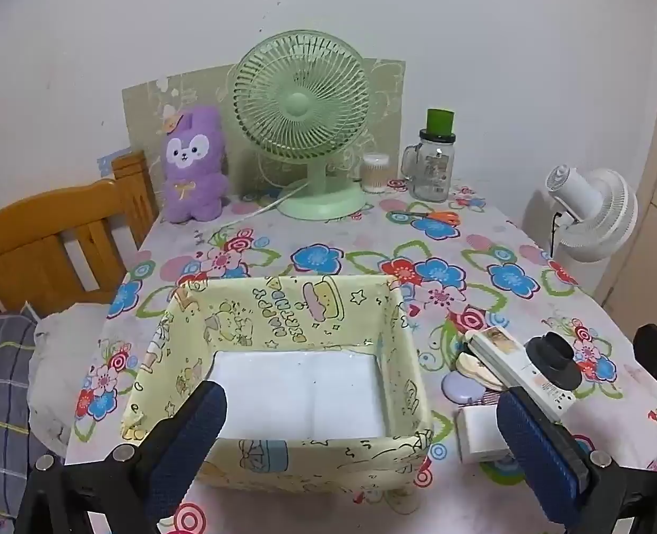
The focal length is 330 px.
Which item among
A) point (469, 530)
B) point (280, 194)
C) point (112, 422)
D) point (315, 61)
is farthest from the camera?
point (280, 194)

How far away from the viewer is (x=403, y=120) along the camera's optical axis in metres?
0.663

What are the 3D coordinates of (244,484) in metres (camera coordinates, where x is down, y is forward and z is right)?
(0.149, 0.186, -0.063)

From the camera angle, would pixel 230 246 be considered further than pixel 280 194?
No

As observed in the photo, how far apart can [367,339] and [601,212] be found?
2.524ft

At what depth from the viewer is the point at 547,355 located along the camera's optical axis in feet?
0.840

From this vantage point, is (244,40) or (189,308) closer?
(189,308)

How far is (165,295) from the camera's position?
0.418 metres

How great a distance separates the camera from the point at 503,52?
0.575 m

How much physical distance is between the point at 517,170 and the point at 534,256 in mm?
432

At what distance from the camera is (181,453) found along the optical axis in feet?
0.237

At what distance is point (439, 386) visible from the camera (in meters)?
0.288

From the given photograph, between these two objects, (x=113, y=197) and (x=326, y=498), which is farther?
(x=113, y=197)

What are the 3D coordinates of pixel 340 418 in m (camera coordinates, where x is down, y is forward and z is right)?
(0.129, 0.258, 0.008)

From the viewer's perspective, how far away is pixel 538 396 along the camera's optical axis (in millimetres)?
223

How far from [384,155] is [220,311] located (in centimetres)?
49.4

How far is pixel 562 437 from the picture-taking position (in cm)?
6.4

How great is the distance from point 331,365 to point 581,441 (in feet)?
0.866

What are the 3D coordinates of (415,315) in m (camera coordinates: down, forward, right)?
(0.057, 0.368, 0.101)

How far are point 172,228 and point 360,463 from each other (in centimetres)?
56.0

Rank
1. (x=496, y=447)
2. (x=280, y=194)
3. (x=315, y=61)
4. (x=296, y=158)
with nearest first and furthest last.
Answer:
(x=496, y=447), (x=315, y=61), (x=296, y=158), (x=280, y=194)

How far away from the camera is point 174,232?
56.4cm

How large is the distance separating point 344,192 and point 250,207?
18.6 cm
